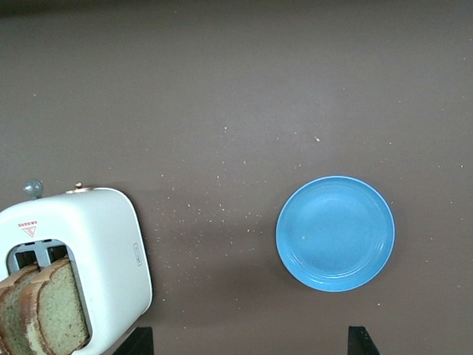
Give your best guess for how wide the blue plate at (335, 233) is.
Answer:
Maybe 0.197 m.
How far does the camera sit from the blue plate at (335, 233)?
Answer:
The depth is 0.567 m.
